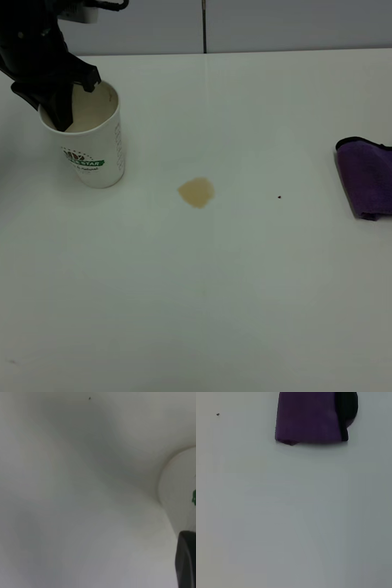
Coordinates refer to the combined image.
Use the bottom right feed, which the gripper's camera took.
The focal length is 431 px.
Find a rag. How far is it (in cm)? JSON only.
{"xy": [310, 408], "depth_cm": 57.6}
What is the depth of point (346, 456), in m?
0.563
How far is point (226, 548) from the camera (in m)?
0.493
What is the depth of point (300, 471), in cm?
54.9
